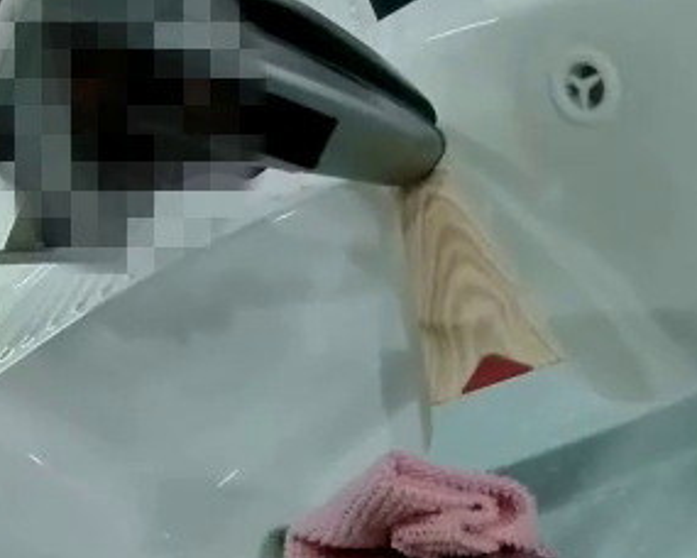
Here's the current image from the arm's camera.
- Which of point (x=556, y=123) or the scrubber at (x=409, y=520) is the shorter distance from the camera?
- the scrubber at (x=409, y=520)
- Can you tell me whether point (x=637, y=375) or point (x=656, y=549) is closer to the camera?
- point (x=656, y=549)
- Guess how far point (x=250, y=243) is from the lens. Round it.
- 0.20m
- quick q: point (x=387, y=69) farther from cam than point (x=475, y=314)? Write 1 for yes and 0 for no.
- 1
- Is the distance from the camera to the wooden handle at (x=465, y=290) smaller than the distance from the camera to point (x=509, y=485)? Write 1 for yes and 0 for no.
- 0
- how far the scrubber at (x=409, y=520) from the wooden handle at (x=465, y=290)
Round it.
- 0.07m
